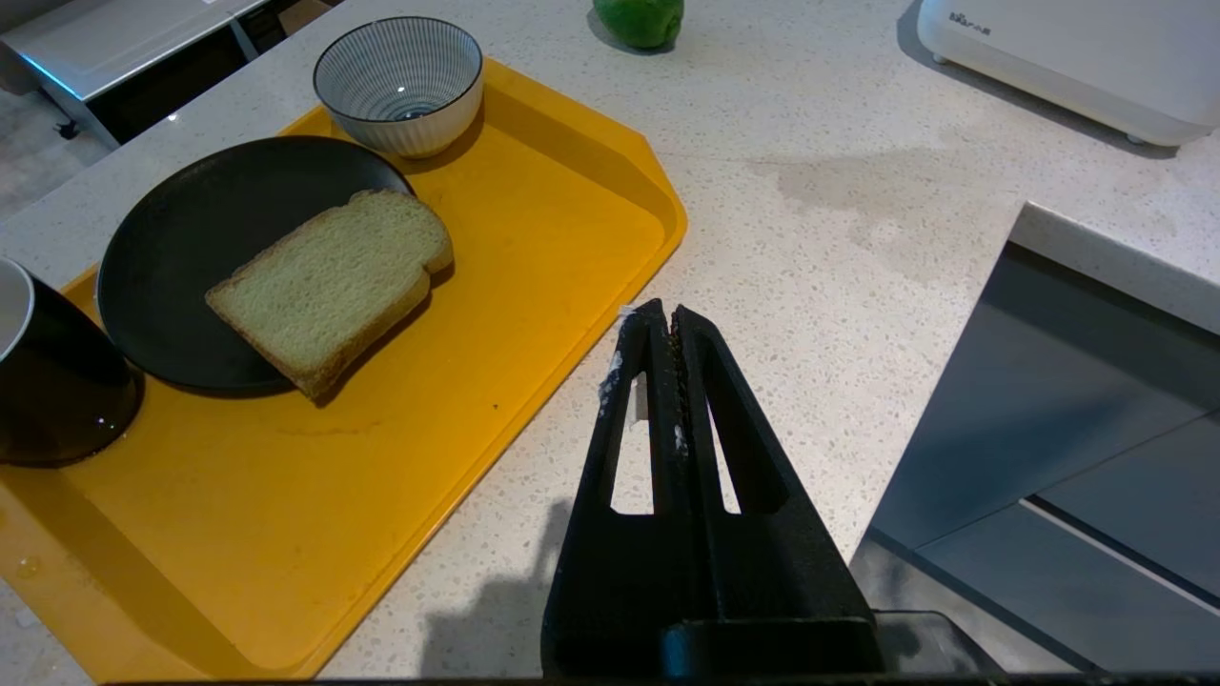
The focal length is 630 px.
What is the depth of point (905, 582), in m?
1.101
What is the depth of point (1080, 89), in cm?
47.3
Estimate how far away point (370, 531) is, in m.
0.336
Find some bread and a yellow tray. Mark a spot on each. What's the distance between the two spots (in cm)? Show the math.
Bread: pixel (335, 281), depth: about 37.2 cm
Yellow tray: pixel (535, 239), depth: about 43.6 cm
Offset across the image: about 11.7 cm
Depth offset = 43.6 - 37.2 = 6.4 cm
Distance = sqrt(offset across the image^2 + depth offset^2) = sqrt(11.7^2 + 6.4^2) = 13.3 cm
